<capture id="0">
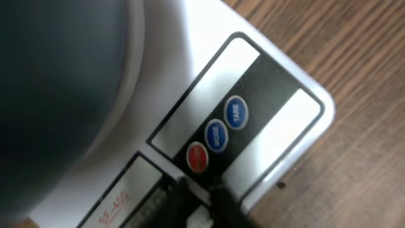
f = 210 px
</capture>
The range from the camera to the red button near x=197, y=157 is 10 centimeters.
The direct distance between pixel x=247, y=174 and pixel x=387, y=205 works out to 8 centimeters.
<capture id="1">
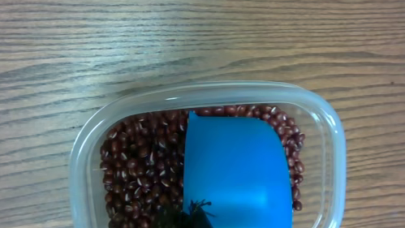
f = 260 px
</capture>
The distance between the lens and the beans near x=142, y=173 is 16 centimeters.
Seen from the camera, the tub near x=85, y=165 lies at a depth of 13 centimeters.
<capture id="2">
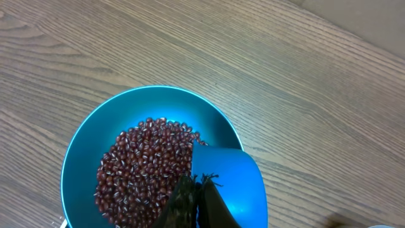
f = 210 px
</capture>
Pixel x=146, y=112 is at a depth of 24 centimeters.
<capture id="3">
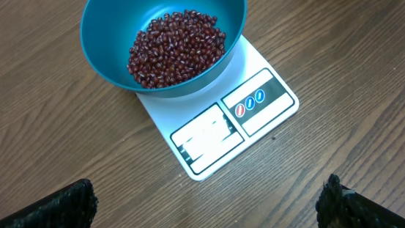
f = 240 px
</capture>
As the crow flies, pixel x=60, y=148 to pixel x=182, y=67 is 20 centimeters.
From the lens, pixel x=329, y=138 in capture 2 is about 31 centimeters away.
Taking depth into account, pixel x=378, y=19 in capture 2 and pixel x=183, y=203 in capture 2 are 41 centimeters apart.
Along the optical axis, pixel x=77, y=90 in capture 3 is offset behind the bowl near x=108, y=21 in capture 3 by 7 centimeters.
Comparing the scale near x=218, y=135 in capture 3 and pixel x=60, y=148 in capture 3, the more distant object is pixel x=60, y=148 in capture 3.
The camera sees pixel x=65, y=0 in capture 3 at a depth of 40 centimeters.
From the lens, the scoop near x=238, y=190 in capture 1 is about 11 centimeters away.
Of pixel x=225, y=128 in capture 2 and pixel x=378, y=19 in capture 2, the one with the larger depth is pixel x=378, y=19 in capture 2.
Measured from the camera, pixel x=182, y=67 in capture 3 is 26 centimeters away.
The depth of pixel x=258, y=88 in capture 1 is 15 centimeters.
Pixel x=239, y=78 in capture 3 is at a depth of 28 centimeters.
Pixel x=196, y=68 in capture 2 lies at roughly 31 centimeters from the camera.
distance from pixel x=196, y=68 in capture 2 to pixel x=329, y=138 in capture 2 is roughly 23 centimeters
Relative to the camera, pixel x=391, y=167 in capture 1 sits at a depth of 27 centimeters.
